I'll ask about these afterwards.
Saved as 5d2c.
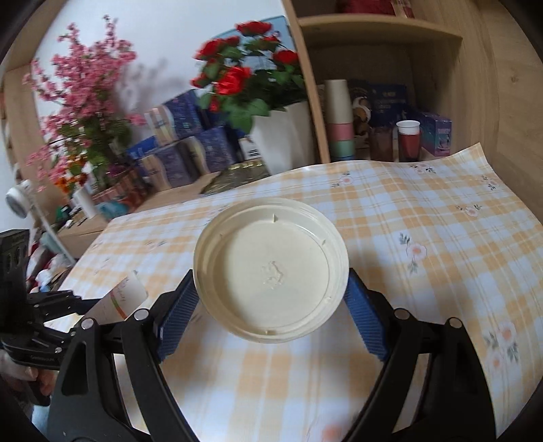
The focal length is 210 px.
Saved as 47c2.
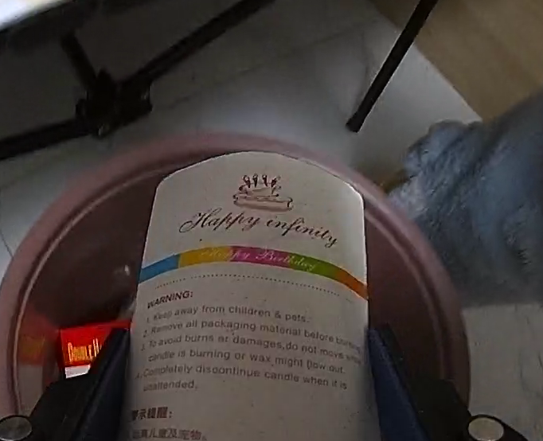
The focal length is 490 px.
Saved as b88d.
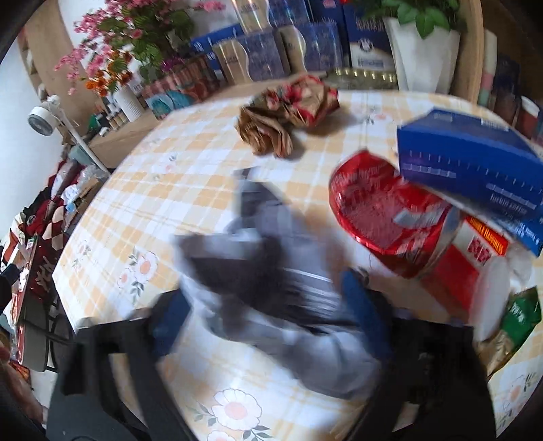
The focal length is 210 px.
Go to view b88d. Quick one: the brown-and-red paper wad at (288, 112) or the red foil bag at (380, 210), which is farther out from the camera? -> brown-and-red paper wad
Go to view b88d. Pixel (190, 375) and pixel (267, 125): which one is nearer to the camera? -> pixel (190, 375)
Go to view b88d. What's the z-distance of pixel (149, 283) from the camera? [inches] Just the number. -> 7.4
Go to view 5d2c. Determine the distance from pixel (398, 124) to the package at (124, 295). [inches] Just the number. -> 24.4
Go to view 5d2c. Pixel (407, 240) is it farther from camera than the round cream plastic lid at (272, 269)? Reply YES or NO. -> YES
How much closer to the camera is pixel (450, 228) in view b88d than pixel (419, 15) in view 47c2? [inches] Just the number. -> 17.6
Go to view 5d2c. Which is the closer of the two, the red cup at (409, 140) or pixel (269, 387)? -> pixel (269, 387)
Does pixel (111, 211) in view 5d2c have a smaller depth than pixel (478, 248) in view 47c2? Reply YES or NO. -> NO
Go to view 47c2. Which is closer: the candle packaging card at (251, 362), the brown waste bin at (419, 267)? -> candle packaging card
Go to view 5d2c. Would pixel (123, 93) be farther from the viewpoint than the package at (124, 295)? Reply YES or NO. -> YES
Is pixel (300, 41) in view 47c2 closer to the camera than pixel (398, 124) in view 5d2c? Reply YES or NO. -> NO
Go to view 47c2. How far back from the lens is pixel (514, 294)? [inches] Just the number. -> 13.4
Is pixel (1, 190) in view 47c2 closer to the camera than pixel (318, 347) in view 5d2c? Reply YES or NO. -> NO
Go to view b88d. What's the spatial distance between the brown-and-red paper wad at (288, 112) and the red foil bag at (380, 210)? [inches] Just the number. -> 6.8
